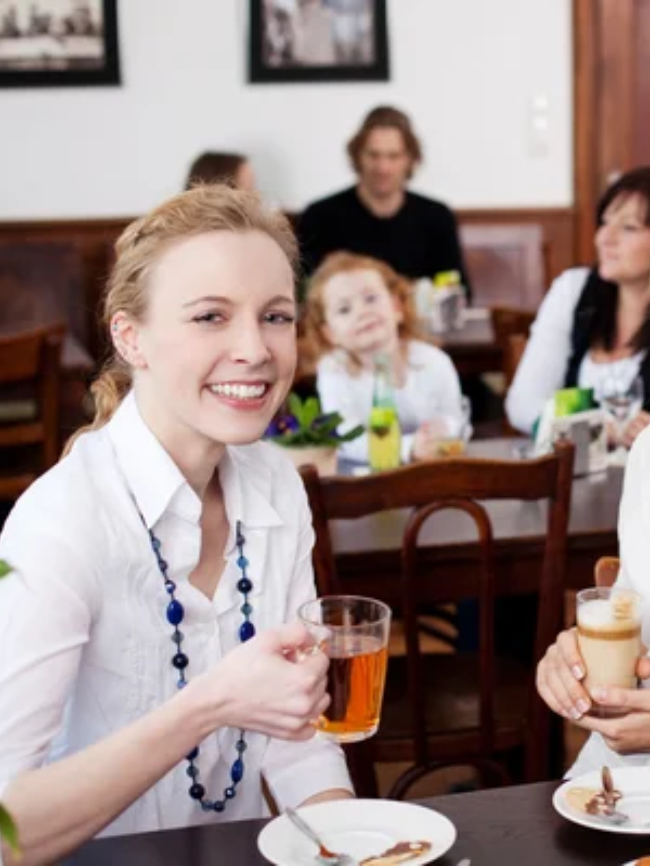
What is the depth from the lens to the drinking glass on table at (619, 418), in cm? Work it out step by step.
Opposite edges: (638, 375), (608, 452)
True size across the view ≈ 16.8 cm
Apparent size = √((638 - 608)² + (452 - 375)²) = 83 px
Focal length ≈ 1770 px
Depth = focal length · true size / apparent size = 1770 · 16.8 / 83 = 358.3 cm
